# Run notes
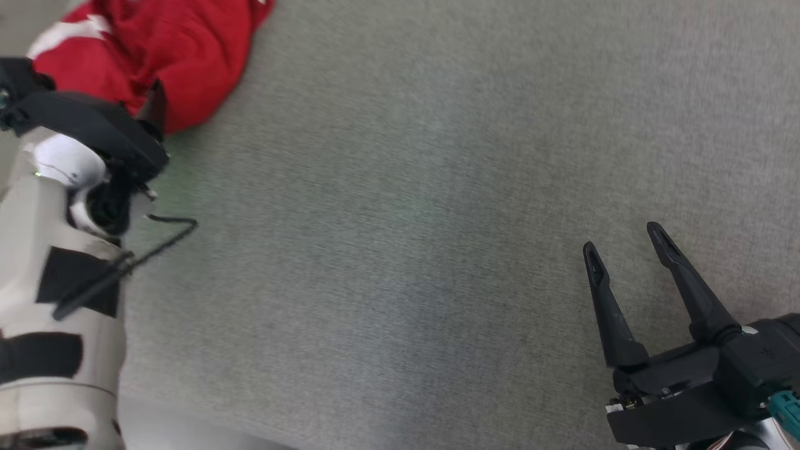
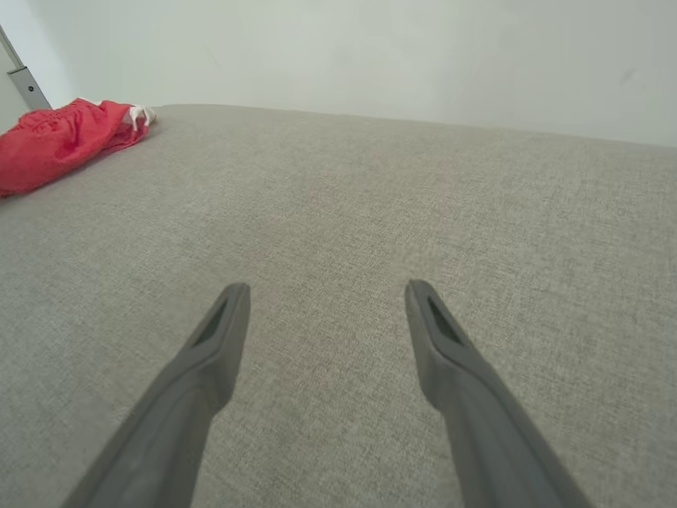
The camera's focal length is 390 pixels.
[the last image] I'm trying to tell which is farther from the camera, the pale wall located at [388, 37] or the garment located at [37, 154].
pale wall
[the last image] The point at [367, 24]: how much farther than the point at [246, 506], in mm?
366
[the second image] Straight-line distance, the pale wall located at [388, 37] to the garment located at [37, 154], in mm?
386
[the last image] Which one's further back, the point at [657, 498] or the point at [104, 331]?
point at [104, 331]
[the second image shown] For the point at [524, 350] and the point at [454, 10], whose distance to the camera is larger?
point at [454, 10]
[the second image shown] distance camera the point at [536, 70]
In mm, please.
407
